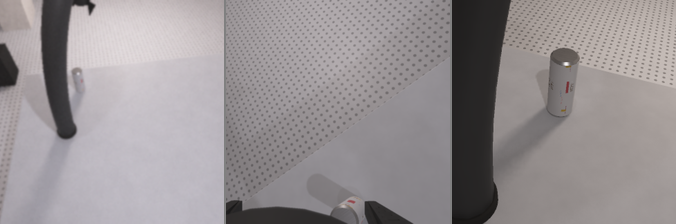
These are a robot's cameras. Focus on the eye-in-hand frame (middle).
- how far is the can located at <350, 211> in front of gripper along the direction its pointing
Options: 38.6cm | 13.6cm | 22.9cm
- 22.9cm
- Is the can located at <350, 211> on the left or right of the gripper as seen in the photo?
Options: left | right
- right
